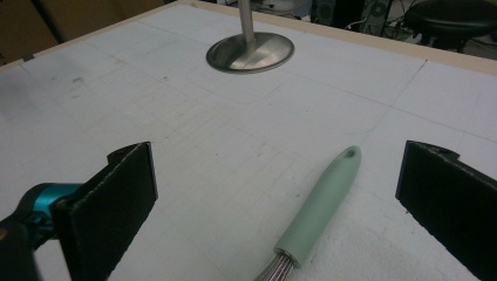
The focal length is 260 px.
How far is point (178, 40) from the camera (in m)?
0.491
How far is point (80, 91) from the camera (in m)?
0.386
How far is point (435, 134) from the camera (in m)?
0.243
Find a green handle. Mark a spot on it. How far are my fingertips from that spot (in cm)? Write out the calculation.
Where the fingertips would meet: pixel (268, 155), depth ≈ 11.2 cm
Green handle: pixel (322, 205), depth ≈ 18.6 cm
Ahead = object depth - fingertip depth = 18.6 - 11.2 = 7.4 cm
Right of the fingertips ≈ 4.6 cm
Down from the fingertips ≈ 4.1 cm
Straight-line distance = sqrt(ahead^2 + right^2 + down^2) = sqrt(7.4^2 + 4.6^2 + 4.1^2) = 9.6 cm
